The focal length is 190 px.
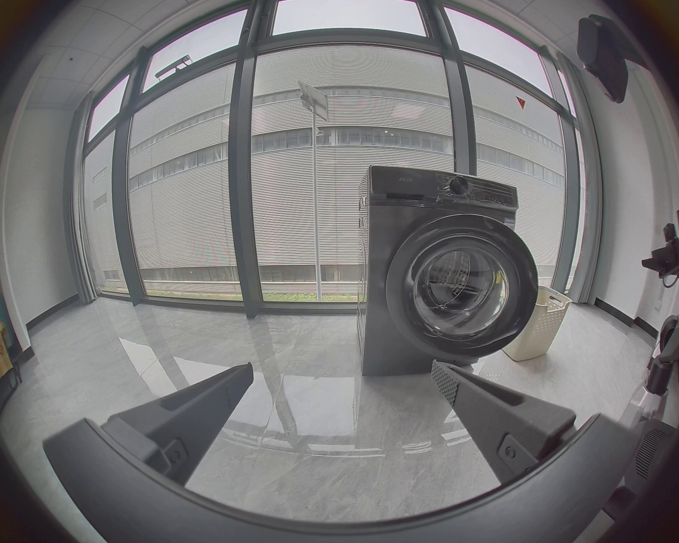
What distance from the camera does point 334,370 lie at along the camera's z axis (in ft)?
2.65

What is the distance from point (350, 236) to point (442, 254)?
2.328 feet

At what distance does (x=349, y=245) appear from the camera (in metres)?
1.24

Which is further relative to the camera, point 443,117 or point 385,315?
point 443,117

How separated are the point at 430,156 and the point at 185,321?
2105 millimetres

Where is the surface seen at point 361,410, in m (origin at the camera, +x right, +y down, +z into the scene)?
(0.086, 0.523, 0.603)

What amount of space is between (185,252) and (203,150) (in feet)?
2.66

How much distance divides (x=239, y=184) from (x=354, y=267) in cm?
91.8

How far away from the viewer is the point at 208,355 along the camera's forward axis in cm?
84.1

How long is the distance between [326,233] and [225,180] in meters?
0.81

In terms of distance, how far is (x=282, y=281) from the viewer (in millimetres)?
1325

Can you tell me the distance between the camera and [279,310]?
1.31 m

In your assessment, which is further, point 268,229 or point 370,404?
point 268,229

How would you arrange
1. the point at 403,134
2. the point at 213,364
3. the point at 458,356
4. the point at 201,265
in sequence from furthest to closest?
the point at 201,265 > the point at 403,134 > the point at 213,364 > the point at 458,356

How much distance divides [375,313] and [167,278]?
184.3 centimetres

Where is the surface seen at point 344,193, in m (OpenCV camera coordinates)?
(0.033, -0.494, 1.134)

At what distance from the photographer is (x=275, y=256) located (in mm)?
1268

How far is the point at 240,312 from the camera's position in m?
1.32

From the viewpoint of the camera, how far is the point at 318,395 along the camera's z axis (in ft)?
2.20

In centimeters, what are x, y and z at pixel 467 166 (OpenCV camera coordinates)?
(80.1, -66.0, 93.8)

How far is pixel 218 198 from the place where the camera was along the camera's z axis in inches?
44.42

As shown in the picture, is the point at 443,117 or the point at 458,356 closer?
the point at 458,356

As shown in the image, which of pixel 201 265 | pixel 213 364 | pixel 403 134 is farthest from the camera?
pixel 201 265
